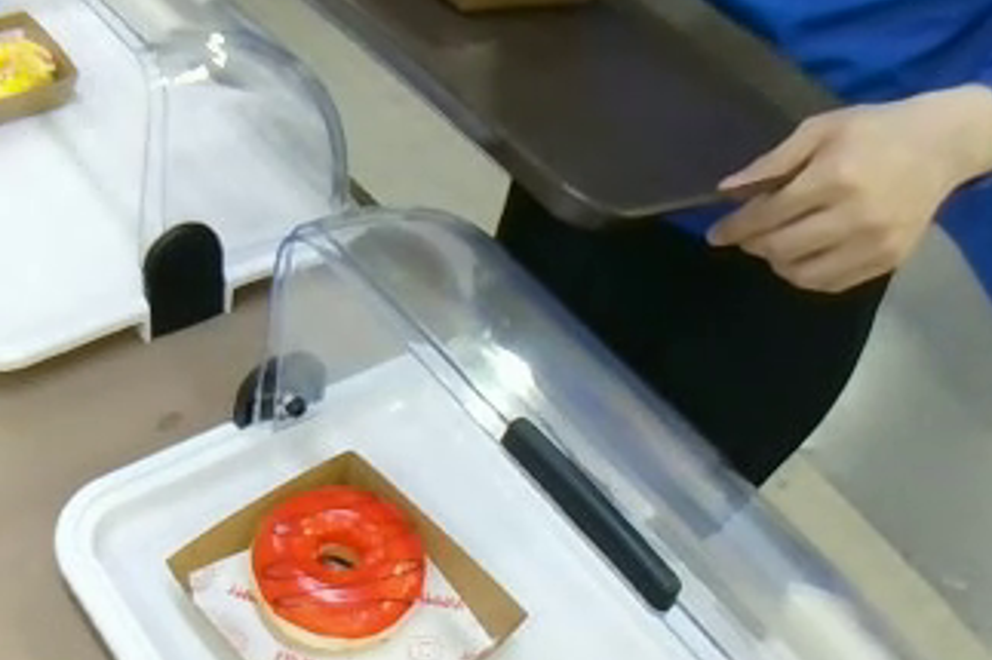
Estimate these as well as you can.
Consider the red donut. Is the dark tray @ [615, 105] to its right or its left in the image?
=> Right.
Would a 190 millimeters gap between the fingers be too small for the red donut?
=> No.
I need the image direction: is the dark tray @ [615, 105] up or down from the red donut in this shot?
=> Up.
